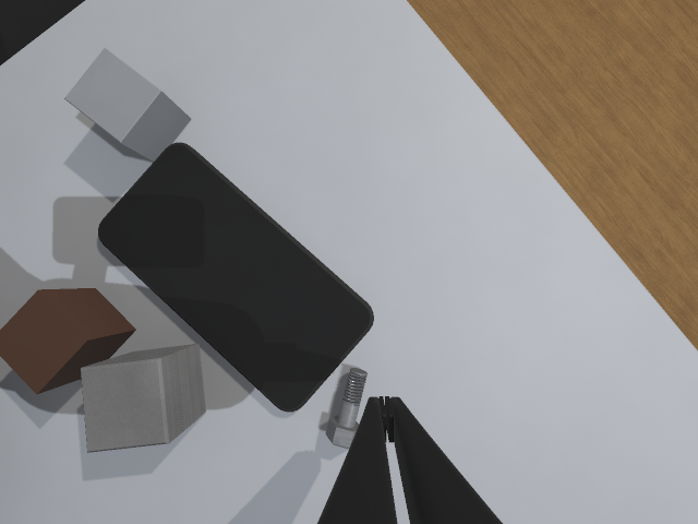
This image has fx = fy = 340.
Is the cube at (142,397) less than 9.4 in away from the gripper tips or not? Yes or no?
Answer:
Yes.
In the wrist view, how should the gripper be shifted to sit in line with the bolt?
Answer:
0.6 in left, 0.7 in down.
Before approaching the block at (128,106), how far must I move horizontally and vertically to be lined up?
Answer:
4.9 in left, 5.3 in up.
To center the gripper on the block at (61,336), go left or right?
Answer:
Left.
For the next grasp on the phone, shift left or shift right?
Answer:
Left.
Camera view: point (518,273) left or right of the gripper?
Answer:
Right.
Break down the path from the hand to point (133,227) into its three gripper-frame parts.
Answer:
5.3 in left, 3.0 in up, 2.0 in forward.
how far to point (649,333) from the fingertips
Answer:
6.1 in.
